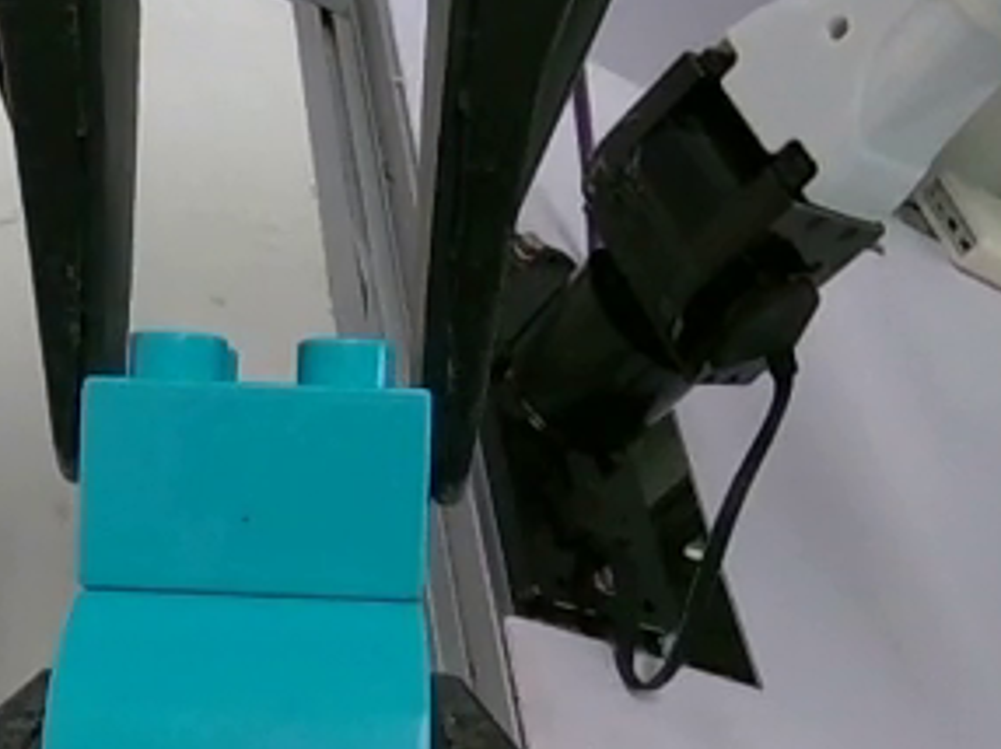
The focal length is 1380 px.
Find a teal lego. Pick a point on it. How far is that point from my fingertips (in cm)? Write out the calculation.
Where the fingertips would meet: at (249, 697), depth ≈ 14.9 cm
Teal lego: at (236, 705), depth ≈ 11.5 cm
Forward = object depth - fingertip depth = 11.5 - 14.9 = -3.4 cm
Right of the fingertips ≈ 0.0 cm
Down from the fingertips ≈ -0.3 cm
Total distance = √(forward² + right² + down²) = √((-3.4)² + 0.0² + (-0.3)²) = 3.4 cm
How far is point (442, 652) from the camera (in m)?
0.455
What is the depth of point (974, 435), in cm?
75.7
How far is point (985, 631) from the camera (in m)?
0.639
